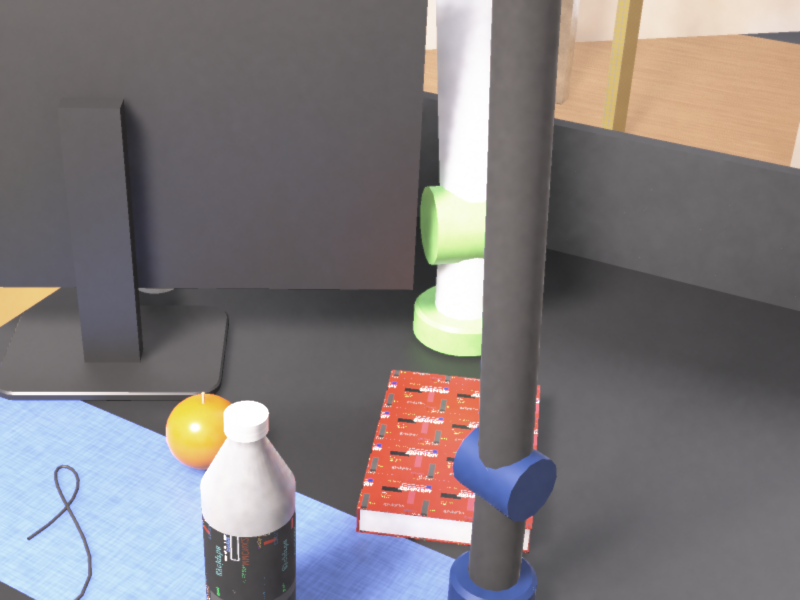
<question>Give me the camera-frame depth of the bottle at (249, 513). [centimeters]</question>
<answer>82.4</answer>
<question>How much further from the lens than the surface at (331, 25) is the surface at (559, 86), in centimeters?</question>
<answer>314.6</answer>
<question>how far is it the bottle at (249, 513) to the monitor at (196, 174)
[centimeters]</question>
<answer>42.4</answer>
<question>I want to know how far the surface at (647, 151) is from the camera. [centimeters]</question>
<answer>137.4</answer>
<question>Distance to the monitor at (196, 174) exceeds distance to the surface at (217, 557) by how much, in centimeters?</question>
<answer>29.2</answer>
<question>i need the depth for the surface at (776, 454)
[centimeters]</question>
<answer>114.0</answer>
